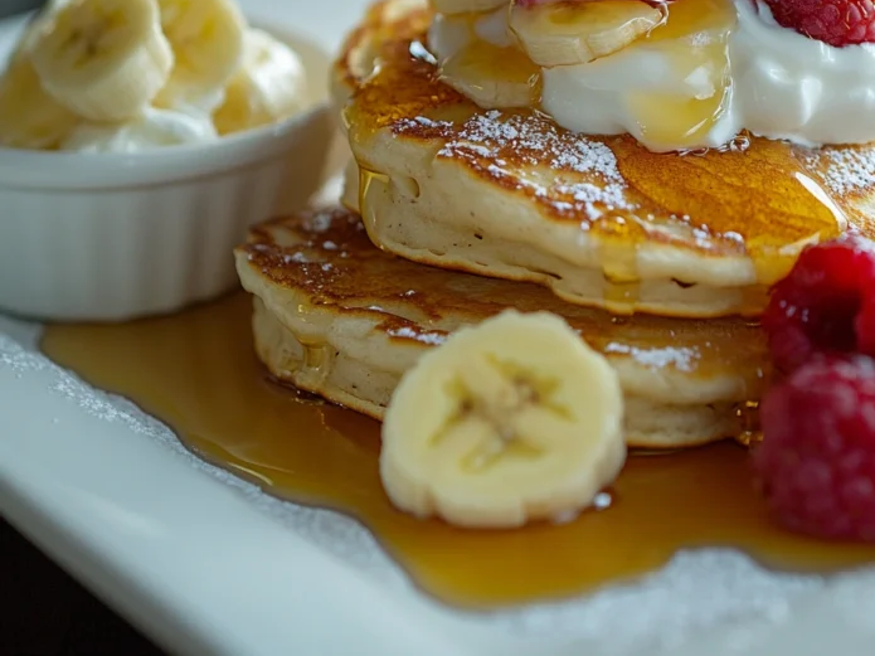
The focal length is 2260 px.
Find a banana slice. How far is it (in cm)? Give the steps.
Pixel: (504, 424)
Opposite edges: (380, 469), (618, 385)
Size in pixels = √((618 - 380)² + (469 - 385)²) = 252 px
Physical size ≈ 3.1 cm
Depth = focal length × physical size / size in pixels = 2260 × 3.1 / 252 = 27.8 cm
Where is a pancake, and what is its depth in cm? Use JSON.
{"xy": [627, 189], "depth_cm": 30.4}
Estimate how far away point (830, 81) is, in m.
0.32
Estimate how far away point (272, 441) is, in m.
0.31
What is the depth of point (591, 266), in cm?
29.7
